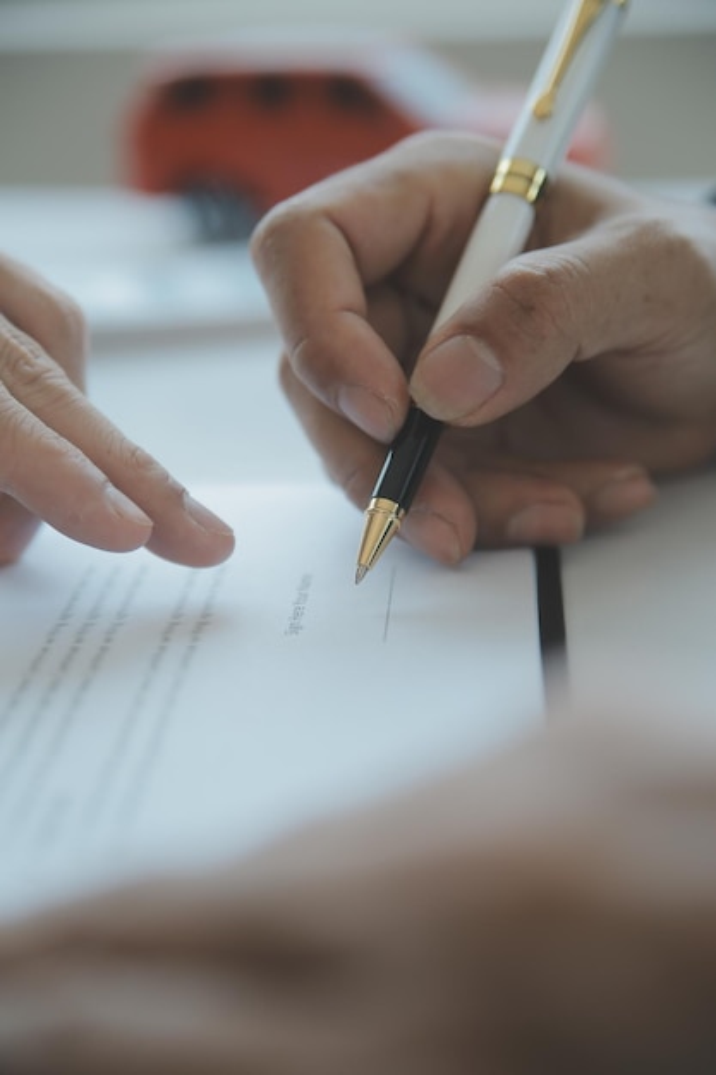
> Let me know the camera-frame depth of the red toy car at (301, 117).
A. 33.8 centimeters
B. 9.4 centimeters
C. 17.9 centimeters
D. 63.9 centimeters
D
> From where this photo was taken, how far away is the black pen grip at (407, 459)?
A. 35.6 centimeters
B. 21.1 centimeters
A
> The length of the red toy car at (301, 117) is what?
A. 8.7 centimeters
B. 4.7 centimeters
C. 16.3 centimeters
C
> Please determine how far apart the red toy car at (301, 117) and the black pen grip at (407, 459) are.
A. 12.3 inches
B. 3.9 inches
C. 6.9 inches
A
